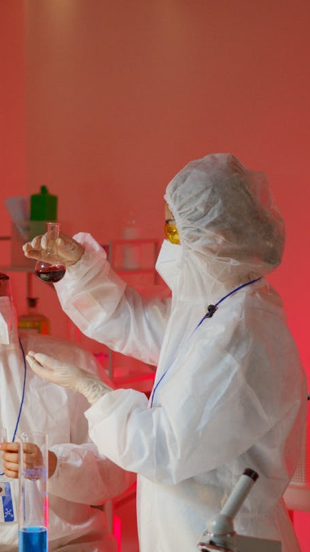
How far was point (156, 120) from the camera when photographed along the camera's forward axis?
4.45 meters

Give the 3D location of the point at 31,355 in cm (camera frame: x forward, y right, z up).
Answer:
(240, -31, -20)

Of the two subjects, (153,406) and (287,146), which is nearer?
(153,406)

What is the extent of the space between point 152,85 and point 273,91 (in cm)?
61

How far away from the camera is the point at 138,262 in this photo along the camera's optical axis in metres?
4.15

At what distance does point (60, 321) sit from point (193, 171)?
2.45m

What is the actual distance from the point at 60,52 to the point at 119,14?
14.1 inches

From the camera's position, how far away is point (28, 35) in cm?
478

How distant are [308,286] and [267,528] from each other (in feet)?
6.55

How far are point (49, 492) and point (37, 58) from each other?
8.67 feet

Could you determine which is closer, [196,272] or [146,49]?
[196,272]

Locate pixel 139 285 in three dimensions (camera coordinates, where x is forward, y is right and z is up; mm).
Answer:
(4173, -65, -43)

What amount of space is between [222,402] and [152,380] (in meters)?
2.07

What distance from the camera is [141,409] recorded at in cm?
220

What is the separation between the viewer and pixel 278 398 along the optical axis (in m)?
2.20

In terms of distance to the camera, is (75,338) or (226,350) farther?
(75,338)

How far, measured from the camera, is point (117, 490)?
282 cm

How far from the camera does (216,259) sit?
235 cm

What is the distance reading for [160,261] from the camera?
2715 mm

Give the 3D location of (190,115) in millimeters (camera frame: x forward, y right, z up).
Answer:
(4356, 156, 716)

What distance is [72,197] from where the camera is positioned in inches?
185
